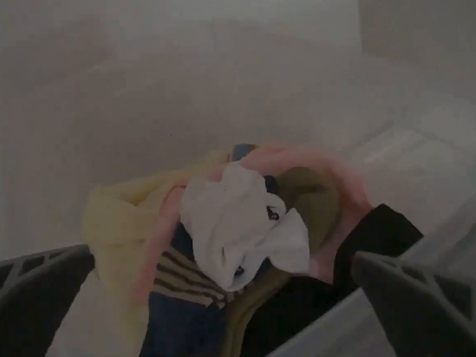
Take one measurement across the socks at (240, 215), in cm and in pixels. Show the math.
True size ≈ 8.7 cm
Opposite edges: (224, 169), (259, 268)
Size in the image = sqrt((259 - 224)^2 + (268 - 169)^2) = 105 px
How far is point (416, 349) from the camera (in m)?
0.080
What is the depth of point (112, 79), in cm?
57.4
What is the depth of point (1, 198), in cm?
55.1
